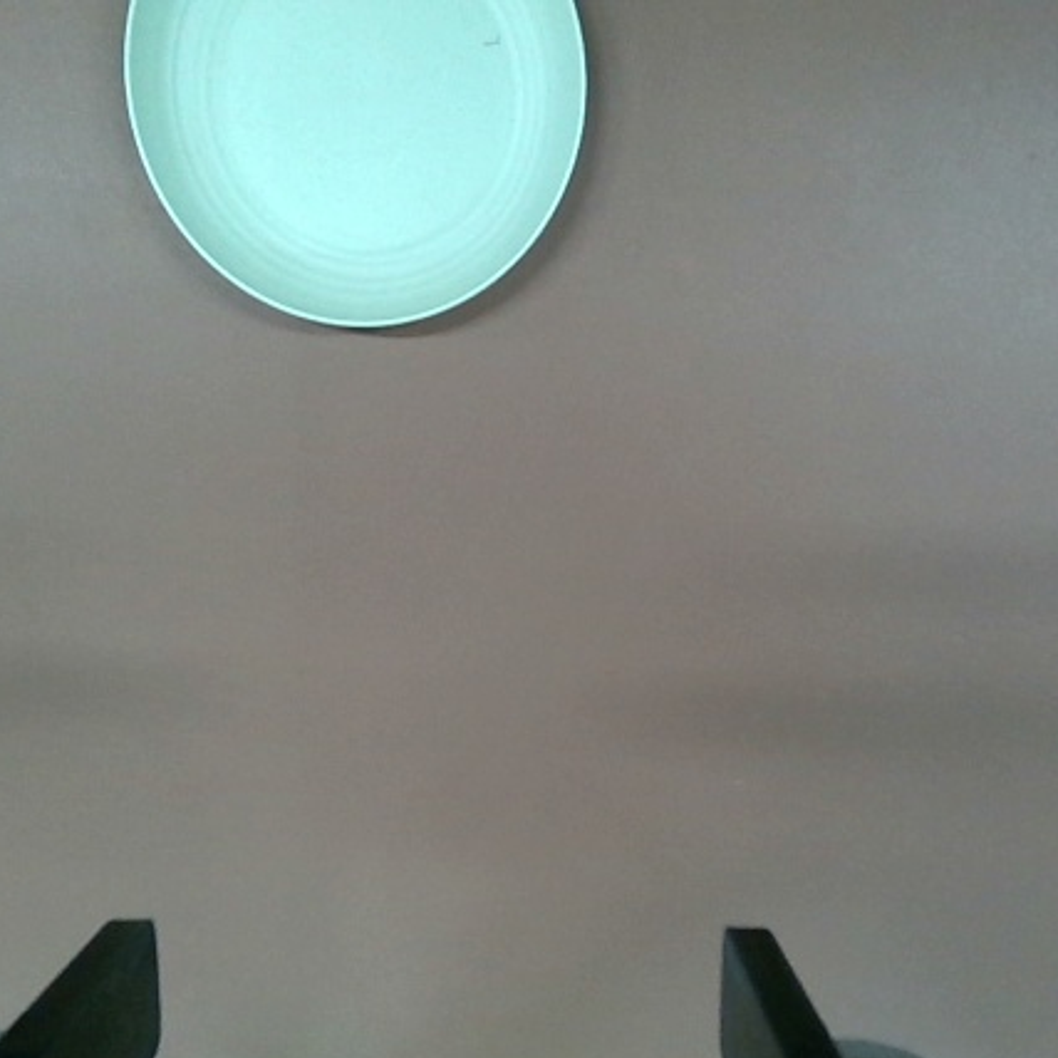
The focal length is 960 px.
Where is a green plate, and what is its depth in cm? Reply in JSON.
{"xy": [353, 149], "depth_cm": 49.9}
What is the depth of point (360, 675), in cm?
57.9
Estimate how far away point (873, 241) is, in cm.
51.0
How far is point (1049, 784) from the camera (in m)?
0.596
